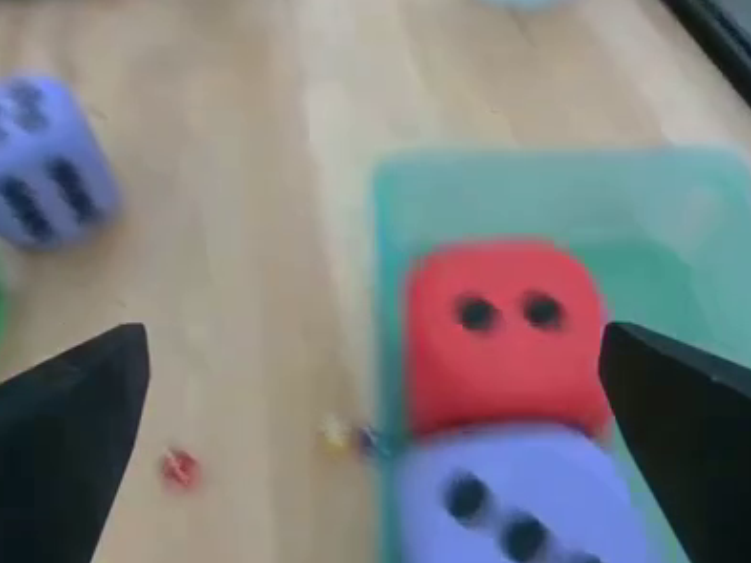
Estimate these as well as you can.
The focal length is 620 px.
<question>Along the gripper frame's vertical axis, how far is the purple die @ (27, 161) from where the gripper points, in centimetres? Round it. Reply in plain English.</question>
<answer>The up/down offset of the purple die @ (27, 161) from the tool axis, in the gripper's own frame, is 2 cm down.</answer>
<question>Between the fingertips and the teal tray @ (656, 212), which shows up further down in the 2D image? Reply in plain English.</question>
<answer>The fingertips are further down in the 2D image.</answer>
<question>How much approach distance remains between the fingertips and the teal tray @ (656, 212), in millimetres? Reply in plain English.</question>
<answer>Looking down the gripper's axis, the fingertips are behind the teal tray @ (656, 212) by 235 mm.</answer>
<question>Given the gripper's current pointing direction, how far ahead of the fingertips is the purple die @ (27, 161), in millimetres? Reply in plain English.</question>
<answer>Moving straight along its axis, the tool tip reaches the level of the purple die @ (27, 161) after 248 mm.</answer>
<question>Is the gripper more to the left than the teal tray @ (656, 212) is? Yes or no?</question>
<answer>yes</answer>
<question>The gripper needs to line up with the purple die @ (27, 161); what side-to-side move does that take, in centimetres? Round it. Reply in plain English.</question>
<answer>For the fingers to line up with the purple die @ (27, 161), the hand should shift 17 cm to the left.</answer>
